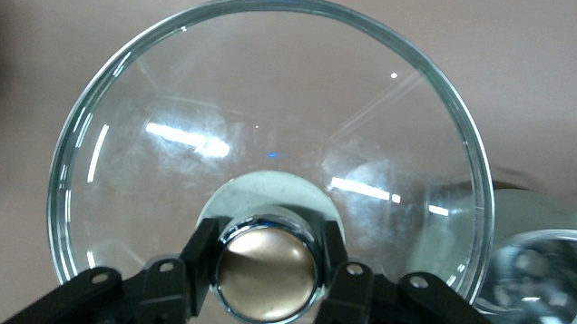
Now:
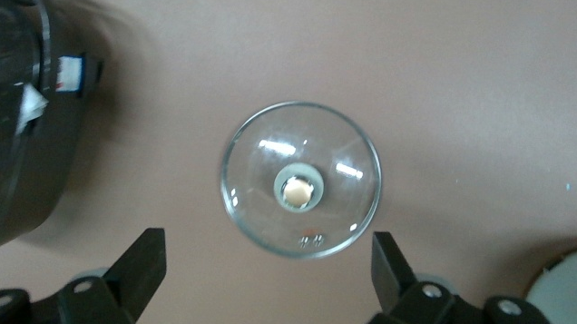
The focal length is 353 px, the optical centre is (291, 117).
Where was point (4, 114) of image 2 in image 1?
out of view
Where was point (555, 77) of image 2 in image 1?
[446, 8]
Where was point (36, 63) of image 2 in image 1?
out of view
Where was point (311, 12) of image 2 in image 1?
out of view
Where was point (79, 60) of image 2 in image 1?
out of view
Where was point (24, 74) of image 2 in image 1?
out of view
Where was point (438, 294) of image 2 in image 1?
on the gripper
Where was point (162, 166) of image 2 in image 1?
[43, 116]
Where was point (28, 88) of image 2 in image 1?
out of view
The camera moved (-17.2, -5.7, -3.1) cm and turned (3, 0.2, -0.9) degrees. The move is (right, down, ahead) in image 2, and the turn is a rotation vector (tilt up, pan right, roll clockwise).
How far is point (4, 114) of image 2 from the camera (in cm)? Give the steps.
In image 1: out of view, so can't triangulate
Estimated depth ≈ 39.6 cm
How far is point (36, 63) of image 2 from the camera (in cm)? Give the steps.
In image 1: out of view, so can't triangulate
Estimated depth ≈ 41.0 cm
